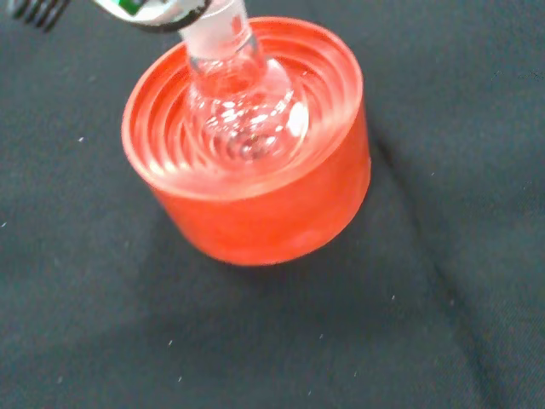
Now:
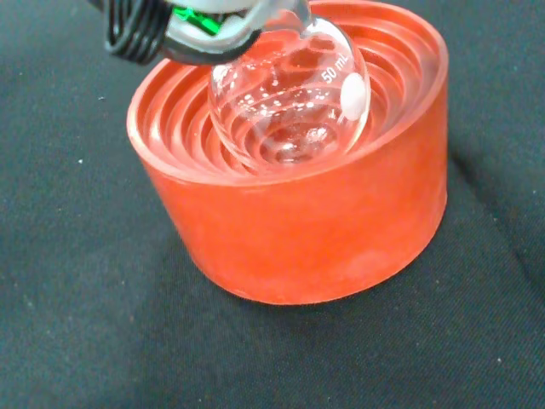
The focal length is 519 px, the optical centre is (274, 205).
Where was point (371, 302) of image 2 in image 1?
[309, 259]
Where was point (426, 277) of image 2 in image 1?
[348, 241]
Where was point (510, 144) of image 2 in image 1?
[420, 134]
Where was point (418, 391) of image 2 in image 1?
[336, 321]
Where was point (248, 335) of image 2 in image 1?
[222, 283]
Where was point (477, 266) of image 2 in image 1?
[384, 232]
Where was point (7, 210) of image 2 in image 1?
[25, 183]
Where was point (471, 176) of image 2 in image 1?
[389, 161]
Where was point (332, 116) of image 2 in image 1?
[279, 130]
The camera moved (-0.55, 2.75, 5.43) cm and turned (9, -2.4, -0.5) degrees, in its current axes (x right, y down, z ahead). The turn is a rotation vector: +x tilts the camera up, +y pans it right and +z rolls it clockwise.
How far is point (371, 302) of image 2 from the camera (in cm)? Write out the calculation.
Match in image 1: (309, 259)
Lens distortion: small
With the camera's turn undone = (309, 259) rotated by (-9, 2.4, 0.5) degrees = (331, 344)
Disparity in y = 344 - 302 = 42 px
Pixels from centre = 344 - 205 = 139 px
Depth = (focal length × move down - pixels from centre × move ahead) / disparity = (519 × 2.75 - 139 × 5.43) / 42 = (1427.25 - 754.77) / 42 = 672.48 / 42 = 16.0 cm
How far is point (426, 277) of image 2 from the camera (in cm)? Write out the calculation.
Match in image 1: (348, 241)
Lens distortion: small
With the camera's turn undone = (348, 241) rotated by (-9, 2.4, 0.5) degrees = (372, 326)
Disparity in x = 372 - 426 = -54 px
Pixels from centre = 372 - 274 = 98 px
Depth = (focal length × move right - pixels from centre × move ahead) / disparity = (519 × (-0.55) - 98 × 5.43) / (-54) = (-285.45 - 532.14) / (-54) = -817.59 / (-54) = 15.1 cm
